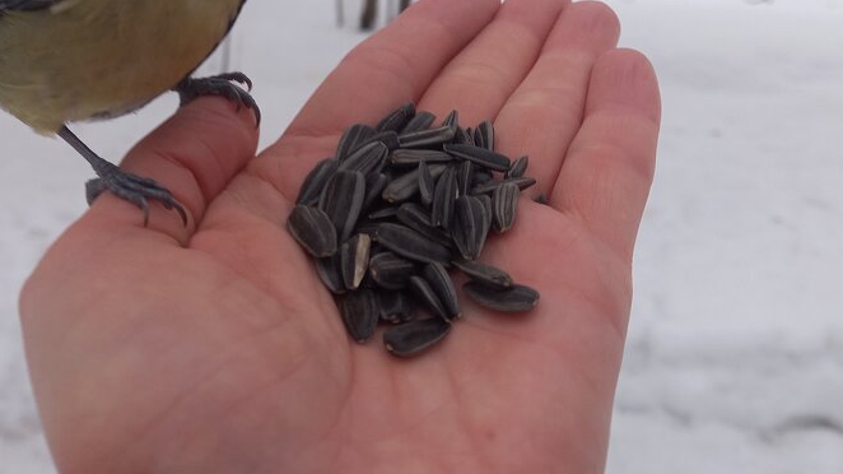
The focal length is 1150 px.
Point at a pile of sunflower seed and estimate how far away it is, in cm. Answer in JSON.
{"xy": [411, 224], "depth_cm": 24.9}
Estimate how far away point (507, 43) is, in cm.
31.9
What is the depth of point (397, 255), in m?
0.24
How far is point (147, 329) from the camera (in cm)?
18.8
